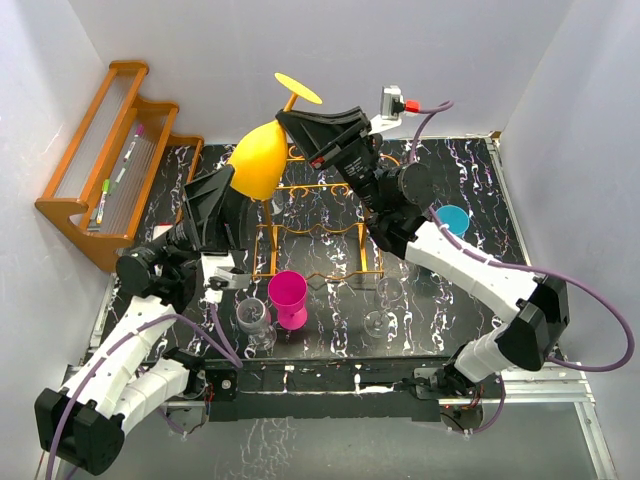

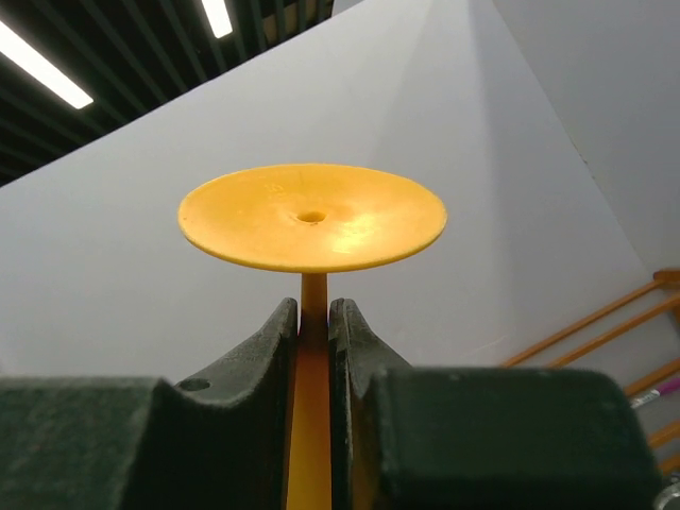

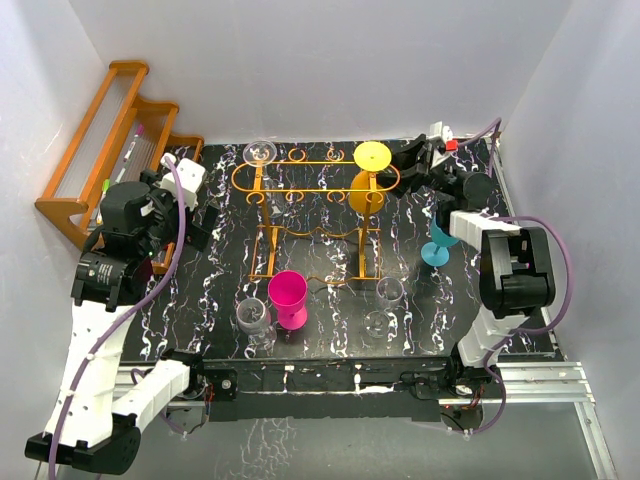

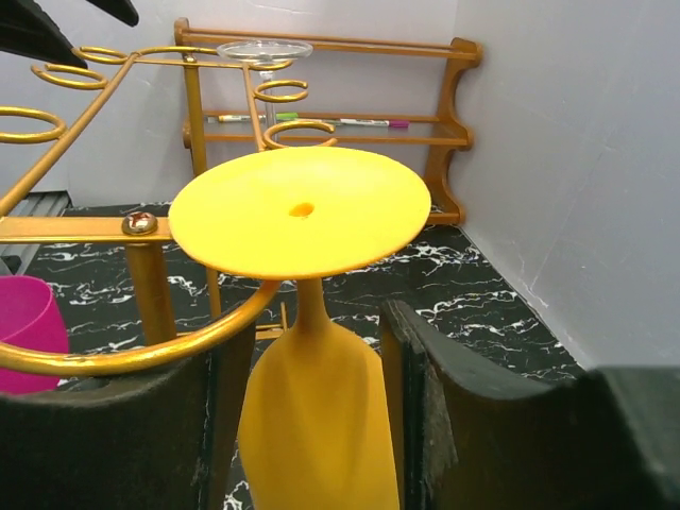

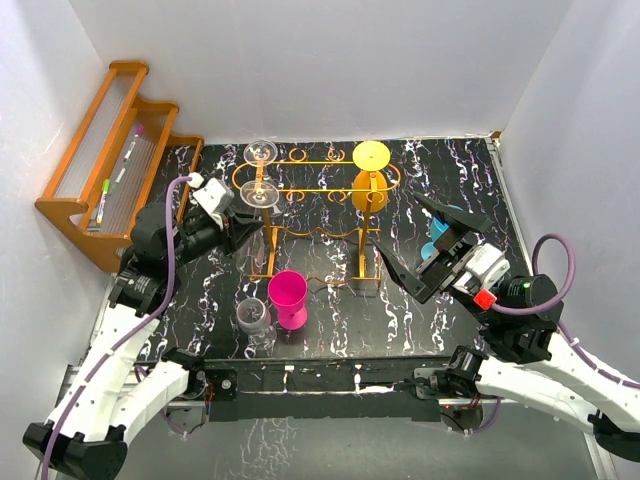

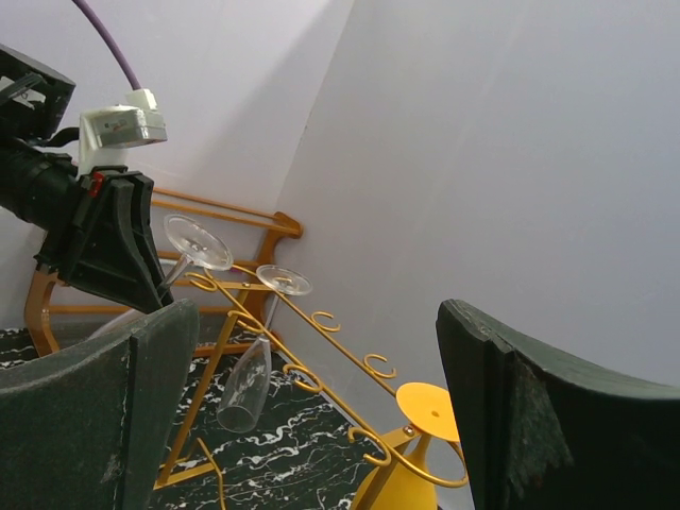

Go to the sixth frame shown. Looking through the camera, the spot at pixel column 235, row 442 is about 685 mm away.
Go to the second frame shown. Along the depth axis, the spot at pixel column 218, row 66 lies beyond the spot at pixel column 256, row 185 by 2800 mm.
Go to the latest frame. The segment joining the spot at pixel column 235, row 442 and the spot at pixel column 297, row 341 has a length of 340 mm.
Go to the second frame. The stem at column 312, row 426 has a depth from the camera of 121 mm.
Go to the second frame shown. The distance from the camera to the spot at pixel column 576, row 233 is 711 mm.
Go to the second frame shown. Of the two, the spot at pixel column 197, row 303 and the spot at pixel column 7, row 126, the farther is the spot at pixel column 7, row 126.
